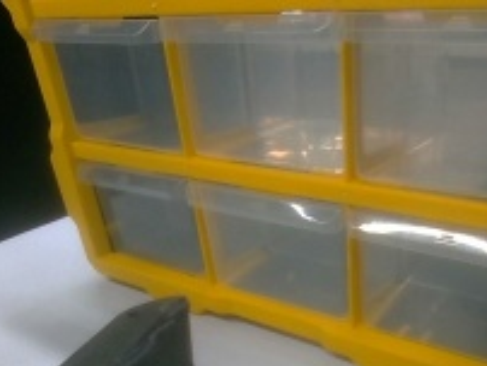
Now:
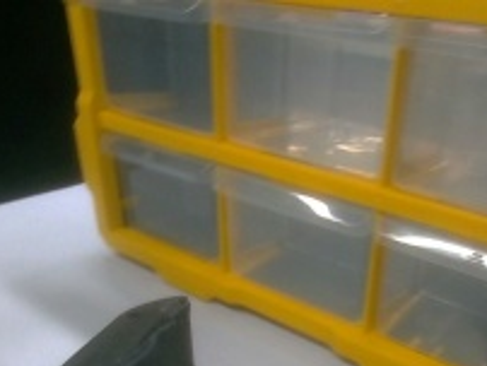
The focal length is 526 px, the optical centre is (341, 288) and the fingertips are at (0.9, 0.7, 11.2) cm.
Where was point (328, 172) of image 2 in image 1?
[295, 174]
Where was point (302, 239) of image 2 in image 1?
[282, 242]
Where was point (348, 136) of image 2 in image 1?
[319, 135]
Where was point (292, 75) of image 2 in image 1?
[255, 83]
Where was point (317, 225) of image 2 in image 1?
[293, 226]
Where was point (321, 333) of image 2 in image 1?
[311, 332]
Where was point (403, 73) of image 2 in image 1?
[352, 67]
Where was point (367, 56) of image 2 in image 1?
[325, 54]
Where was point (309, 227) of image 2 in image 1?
[287, 230]
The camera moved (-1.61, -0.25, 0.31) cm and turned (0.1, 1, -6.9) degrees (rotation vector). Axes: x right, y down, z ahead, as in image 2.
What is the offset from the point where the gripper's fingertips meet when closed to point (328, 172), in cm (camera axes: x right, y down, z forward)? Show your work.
In image 1: (295, 174)
Lens distortion: small
Corrected for the turn = (295, 174) rotated by (-0.1, -1, 6.9) degrees = (300, 170)
Shift in x = 300 − 328 = -28 px
Pixels from centre = 300 − 341 = -41 px
Depth = (focal length × move right − pixels from centre × move ahead) ÷ shift = (526 × (-1.61) − (-41) × 0.31) ÷ (-28) = (-846.86 − (-12.71)) ÷ (-28) = -834.15 ÷ (-28) = 29.8 cm
Right of the camera = (x − centre x) × depth ÷ focal length = (328 − 341) × 29.8 ÷ 526 = -0.7 cm
Down from the camera = (y − centre y) × depth ÷ focal length = (172 − 288) × 29.8 ÷ 526 = -6.6 cm
From the fingertips = (right, down, depth) − fingertips = (-0.7, -6.6, 29.8) − (0.9, 0.7, 11.2) = (-1.6, -7.3, 18.6) cm
If I closed now, would that point be between the fingertips? no
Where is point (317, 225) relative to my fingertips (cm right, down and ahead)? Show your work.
In image 1: (293, 226)
Lens distortion: small
Corrected for the turn = (293, 226) rotated by (-0.1, -1, 6.9) degrees = (292, 221)
Shift in x = 292 − 317 = -25 px
Pixels from centre = 292 − 341 = -49 px
Depth = (focal length × move right − pixels from centre × move ahead) ÷ shift = (526 × (-1.61) − (-49) × 0.31) ÷ (-25) = (-846.86 − (-15.19)) ÷ (-25) = -831.67 ÷ (-25) = 33.3 cm
Right of the camera = (x − centre x) × depth ÷ focal length = (317 − 341) × 33.3 ÷ 526 = -1.5 cm
Down from the camera = (y − centre y) × depth ÷ focal length = (225 − 288) × 33.3 ÷ 526 = -4.0 cm
From the fingertips = (right, down, depth) − fingertips = (-1.5, -4.0, 33.3) − (0.9, 0.7, 11.2) = (-2.4, -4.7, 22.1) cm
If I closed now, would that point be between the fingertips? no
